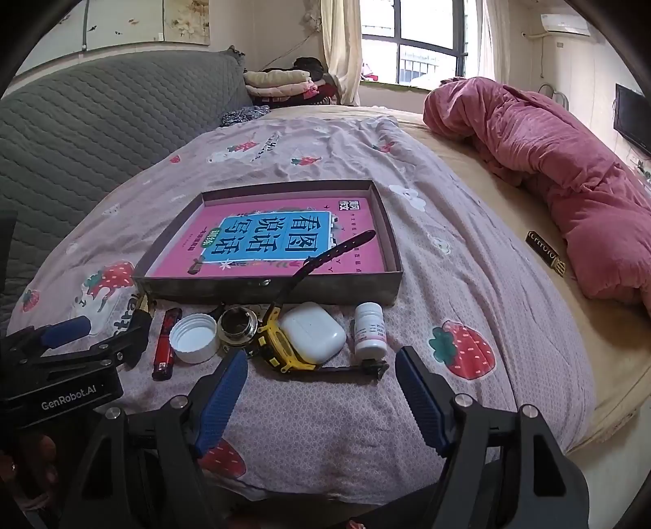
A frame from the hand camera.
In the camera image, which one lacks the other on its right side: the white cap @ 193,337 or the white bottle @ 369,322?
the white bottle
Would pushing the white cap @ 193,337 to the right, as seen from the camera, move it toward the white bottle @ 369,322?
yes
